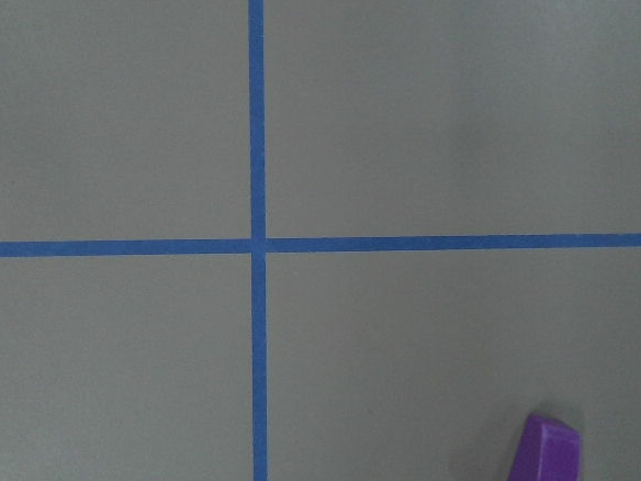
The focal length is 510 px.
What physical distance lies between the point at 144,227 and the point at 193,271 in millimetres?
44

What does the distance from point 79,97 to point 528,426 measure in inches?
15.38

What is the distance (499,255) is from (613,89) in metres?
0.149

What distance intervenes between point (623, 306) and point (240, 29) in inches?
13.62

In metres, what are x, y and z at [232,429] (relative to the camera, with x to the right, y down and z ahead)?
(-0.062, 0.133, 0.358)

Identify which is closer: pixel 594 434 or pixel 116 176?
pixel 116 176

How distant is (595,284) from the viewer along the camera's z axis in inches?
15.01

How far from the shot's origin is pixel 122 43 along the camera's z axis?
0.339 metres

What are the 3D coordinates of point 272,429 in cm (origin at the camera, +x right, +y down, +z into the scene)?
(-3.4, 13.4, 36.1)

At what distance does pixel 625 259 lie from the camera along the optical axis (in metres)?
0.383

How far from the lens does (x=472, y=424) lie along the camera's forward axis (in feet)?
1.235

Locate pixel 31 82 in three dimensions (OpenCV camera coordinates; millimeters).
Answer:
(-188, -102, 334)

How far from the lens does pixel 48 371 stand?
34.3 centimetres

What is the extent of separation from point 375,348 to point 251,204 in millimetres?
135

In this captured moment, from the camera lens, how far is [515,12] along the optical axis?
365mm

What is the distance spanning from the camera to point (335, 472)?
0.367 m

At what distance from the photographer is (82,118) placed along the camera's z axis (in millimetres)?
338

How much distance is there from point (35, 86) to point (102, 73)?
43 mm

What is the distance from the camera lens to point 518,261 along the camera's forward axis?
374mm

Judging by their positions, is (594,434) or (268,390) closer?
(268,390)
